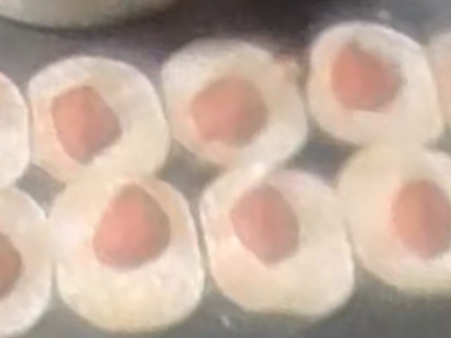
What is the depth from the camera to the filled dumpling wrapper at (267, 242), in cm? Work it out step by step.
Edge pixels: (203, 242), (349, 242)
Physical span across the view ≈ 7.2 cm
Span in pixels = 349 - 203 = 146 px
Focal length ≈ 1350 px
Depth = focal length × physical span / span in pixels = 1350 × 7.2 / 146 = 66.6 cm
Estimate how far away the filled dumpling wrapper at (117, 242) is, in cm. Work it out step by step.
Edge pixels: (118, 172), (118, 333)
Physical span across the view ≈ 7.8 cm
Span in pixels = 333 - 172 = 161 px
Depth = focal length × physical span / span in pixels = 1350 × 7.8 / 161 = 65.4 cm
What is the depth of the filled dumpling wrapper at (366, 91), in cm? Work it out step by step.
Edge pixels: (305, 87), (437, 87)
Physical span across the view ≈ 7.2 cm
Span in pixels = 437 - 305 = 132 px
Depth = focal length × physical span / span in pixels = 1350 × 7.2 / 132 = 73.6 cm
